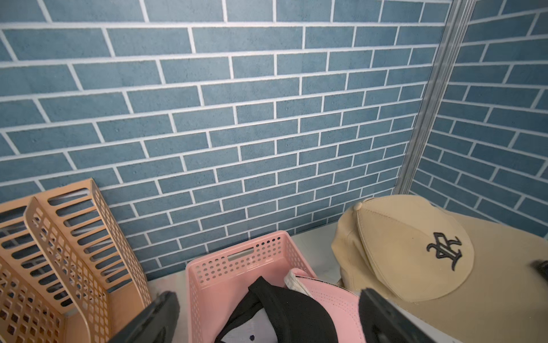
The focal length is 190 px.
<question>Give me the direct distance from the spot at 334,123 to the spot at 381,322. In cm, please.</question>
<answer>Approximately 48.5 cm.</answer>
<question>Tell me the distance from the viewpoint to the spot at 334,123. In cm, please.</question>
<answer>50.0 cm or so.</answer>
<question>What depth would a depth sensor at the camera report for the spot at 451,82 in cm?</question>
<answer>I'd estimate 50.7 cm.</answer>
<question>What's the distance between the spot at 117,182 and the spot at 144,93 in cm?</question>
<answer>Close to 17.2 cm.</answer>
<question>Which is nearer to us in this shot, the spot at 144,93 or the spot at 212,238?</question>
<answer>The spot at 144,93 is nearer the lens.</answer>
